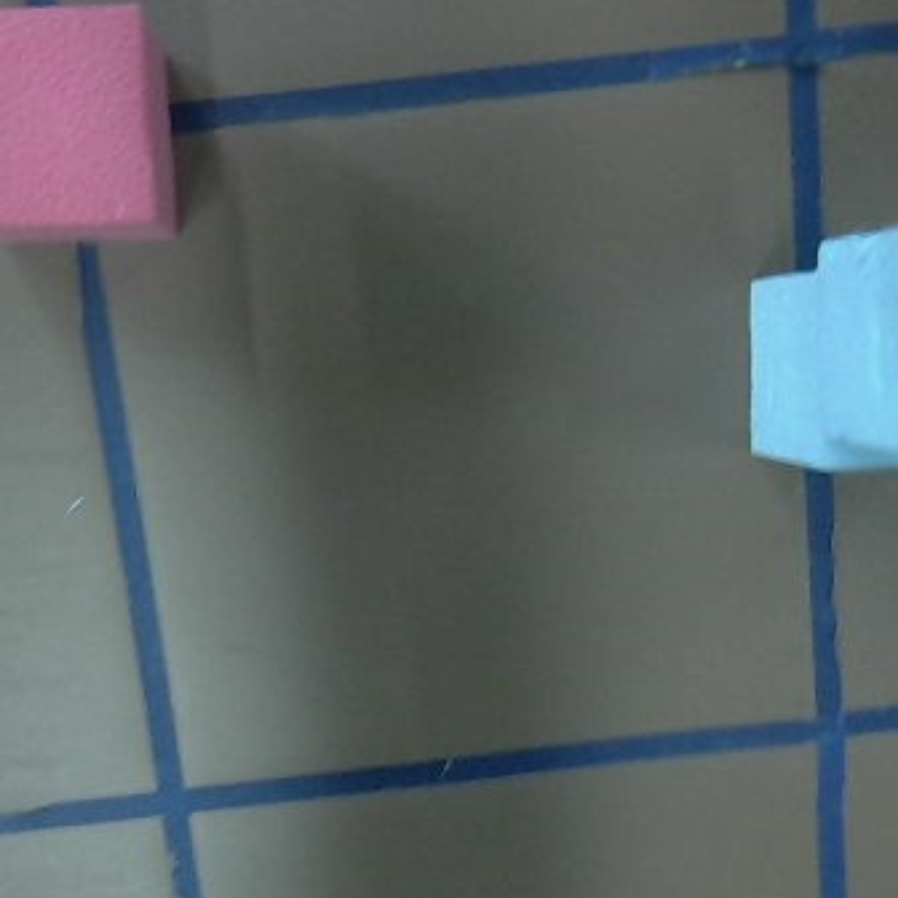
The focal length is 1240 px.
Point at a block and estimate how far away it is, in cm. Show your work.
Pixel: (52, 94)
Edge pixels: (49, 9), (54, 239)
Apparent size = sqrt((54 - 49)**2 + (239 - 9)**2) = 230 px
Real size ~ 6.2 cm
Depth = focal length * real size / apparent size = 1240 * 6.2 / 230 = 33.4 cm
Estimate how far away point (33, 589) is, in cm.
43.8
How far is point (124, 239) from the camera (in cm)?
40.3
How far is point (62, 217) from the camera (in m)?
0.36
